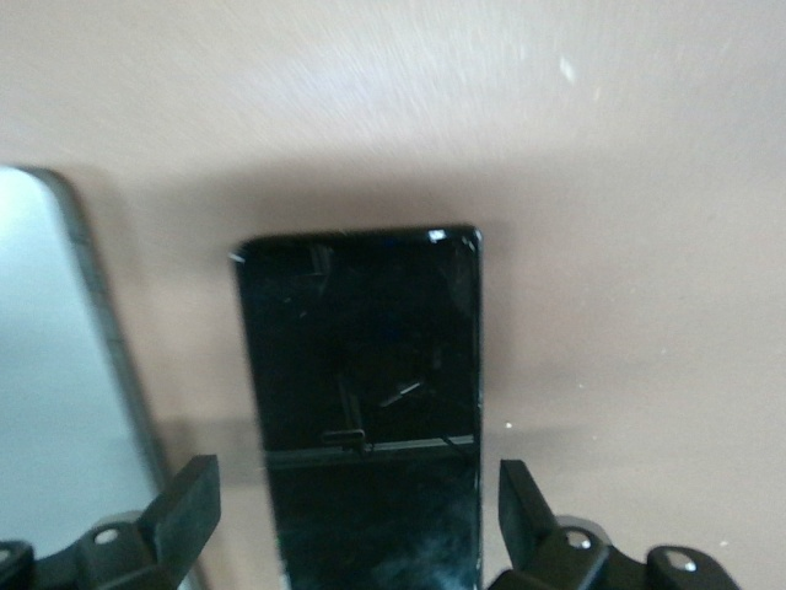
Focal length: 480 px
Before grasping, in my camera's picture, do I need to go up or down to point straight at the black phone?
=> Up
